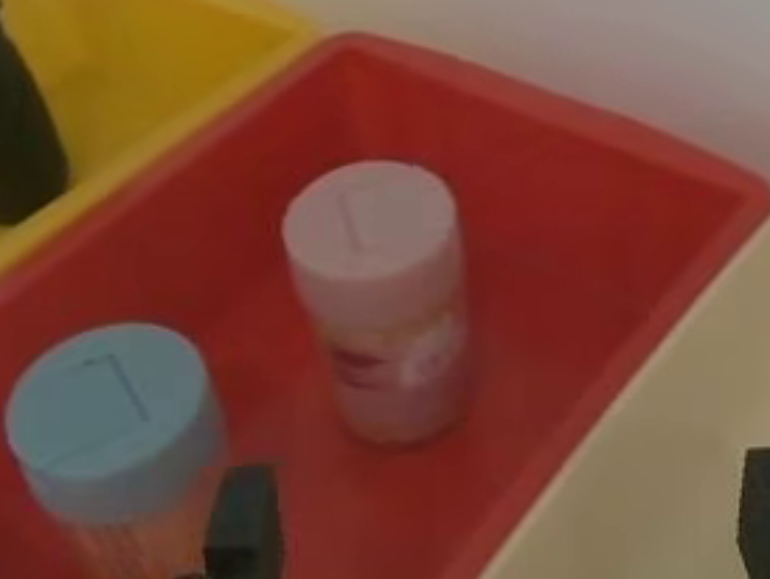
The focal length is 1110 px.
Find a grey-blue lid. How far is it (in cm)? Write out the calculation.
Location: (111, 423)
Edge pixels: (22, 470), (208, 377)
Apparent size = √((208 − 22)² + (470 − 377)²) = 208 px
Actual size ≈ 4.8 cm
Distance from the camera = focal length × actual size ÷ apparent size = 1110 × 4.8 ÷ 208 = 25.6 cm
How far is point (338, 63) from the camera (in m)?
0.42
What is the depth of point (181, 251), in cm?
38.6
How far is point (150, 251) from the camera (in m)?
0.38
